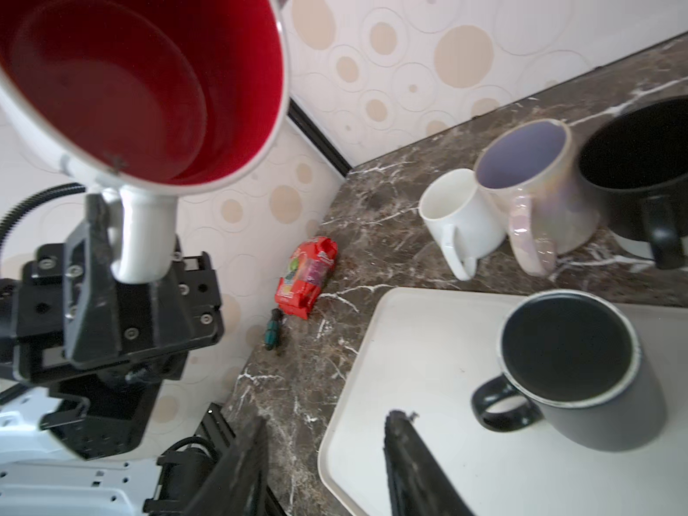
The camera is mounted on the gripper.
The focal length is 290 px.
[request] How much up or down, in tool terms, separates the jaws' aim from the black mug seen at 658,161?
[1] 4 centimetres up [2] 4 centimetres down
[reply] [1] 4 centimetres up
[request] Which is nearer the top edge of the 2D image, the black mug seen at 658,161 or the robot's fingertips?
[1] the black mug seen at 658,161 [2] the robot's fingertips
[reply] [1] the black mug seen at 658,161
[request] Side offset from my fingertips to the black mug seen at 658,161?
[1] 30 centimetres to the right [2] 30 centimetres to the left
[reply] [1] 30 centimetres to the right
